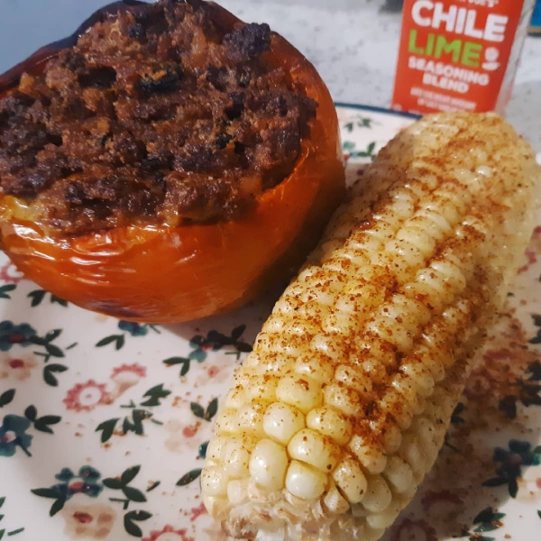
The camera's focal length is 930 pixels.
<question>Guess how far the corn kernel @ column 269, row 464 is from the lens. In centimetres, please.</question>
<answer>17.9</answer>
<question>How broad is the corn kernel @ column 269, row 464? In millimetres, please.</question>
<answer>10</answer>
